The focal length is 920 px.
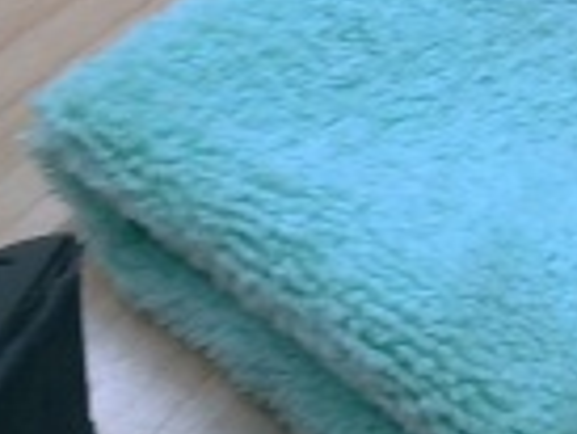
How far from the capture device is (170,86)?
0.470 feet

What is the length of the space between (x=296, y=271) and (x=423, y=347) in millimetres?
20

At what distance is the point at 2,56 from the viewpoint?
0.593ft

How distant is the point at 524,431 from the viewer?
0.108 metres

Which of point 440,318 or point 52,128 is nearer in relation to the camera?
point 440,318

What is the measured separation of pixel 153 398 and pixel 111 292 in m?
0.021

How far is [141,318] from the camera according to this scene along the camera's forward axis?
0.156 m

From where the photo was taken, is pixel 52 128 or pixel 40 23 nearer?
pixel 52 128

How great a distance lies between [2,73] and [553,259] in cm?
11.0

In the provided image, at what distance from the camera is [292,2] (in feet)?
0.524

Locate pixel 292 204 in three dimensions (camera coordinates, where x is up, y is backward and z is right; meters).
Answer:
(0.001, -0.130, 0.001)

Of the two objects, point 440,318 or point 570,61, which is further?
point 570,61

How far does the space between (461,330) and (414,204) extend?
2.6 centimetres

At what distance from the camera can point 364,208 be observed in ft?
0.434

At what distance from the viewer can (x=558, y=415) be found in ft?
0.360

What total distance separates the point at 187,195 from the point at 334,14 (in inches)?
1.94

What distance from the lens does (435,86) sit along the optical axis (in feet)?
0.522

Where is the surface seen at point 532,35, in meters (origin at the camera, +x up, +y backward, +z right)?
(0.032, -0.171, 0.044)

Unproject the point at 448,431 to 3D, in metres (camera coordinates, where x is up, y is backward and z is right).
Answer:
(-0.027, -0.111, 0.020)

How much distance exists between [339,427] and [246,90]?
55mm

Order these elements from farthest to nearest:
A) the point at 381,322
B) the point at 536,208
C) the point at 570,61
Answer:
the point at 570,61
the point at 536,208
the point at 381,322

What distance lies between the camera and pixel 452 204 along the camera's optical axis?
138mm

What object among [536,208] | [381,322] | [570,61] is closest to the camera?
[381,322]
